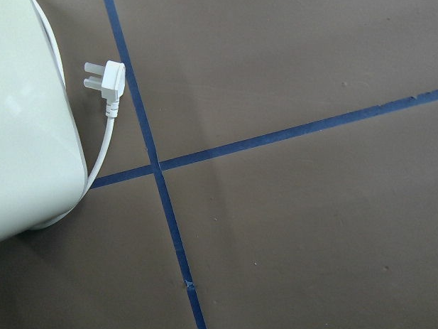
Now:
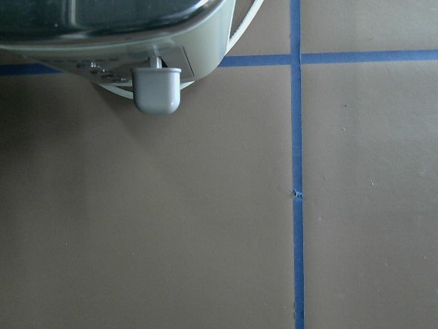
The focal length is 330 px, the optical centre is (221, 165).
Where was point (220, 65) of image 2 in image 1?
[92, 188]
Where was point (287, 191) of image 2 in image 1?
[180, 283]
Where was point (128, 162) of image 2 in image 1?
[44, 280]
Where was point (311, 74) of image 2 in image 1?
[173, 178]
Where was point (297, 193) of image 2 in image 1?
[189, 283]
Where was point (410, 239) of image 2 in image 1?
[306, 308]
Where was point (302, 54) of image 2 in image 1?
[160, 162]
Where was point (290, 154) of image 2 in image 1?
[173, 250]
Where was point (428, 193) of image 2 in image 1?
[312, 263]
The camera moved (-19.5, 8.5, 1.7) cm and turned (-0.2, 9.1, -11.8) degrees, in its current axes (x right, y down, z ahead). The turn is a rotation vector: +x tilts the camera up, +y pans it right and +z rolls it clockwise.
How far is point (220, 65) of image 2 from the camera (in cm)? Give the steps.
Match in image 1: (92, 188)
Lens distortion: small
Corrected for the turn = (92, 188) rotated by (0.2, -9.1, 11.8) degrees = (25, 154)
Disparity in x = 25 - 220 = -195 px
Pixels from centre = 25 - 221 = -196 px
Depth = (focal length * move right - pixels from centre * move ahead) / disparity = (330 * (-19.5) - (-196) * 1.7) / (-195) = (-6435 - (-333.2)) / (-195) = -6101.8 / (-195) = 31.3 cm
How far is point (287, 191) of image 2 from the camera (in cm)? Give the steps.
Match in image 1: (180, 283)
Lens distortion: small
Corrected for the turn = (180, 283) rotated by (0.2, -9.1, 11.8) degrees = (101, 270)
Disparity in x = 101 - 287 = -186 px
Pixels from centre = 101 - 221 = -120 px
Depth = (focal length * move right - pixels from centre * move ahead) / disparity = (330 * (-19.5) - (-120) * 1.7) / (-186) = (-6435 - (-204)) / (-186) = -6231 / (-186) = 33.5 cm
